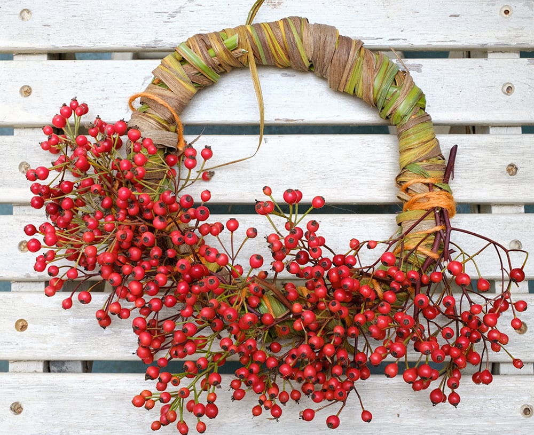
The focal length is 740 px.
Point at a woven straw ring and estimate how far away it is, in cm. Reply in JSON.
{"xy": [342, 78], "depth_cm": 46.4}
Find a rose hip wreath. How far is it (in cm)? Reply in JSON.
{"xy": [252, 297], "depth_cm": 42.6}
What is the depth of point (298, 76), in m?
0.48
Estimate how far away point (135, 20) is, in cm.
48.7
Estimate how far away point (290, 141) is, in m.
0.48
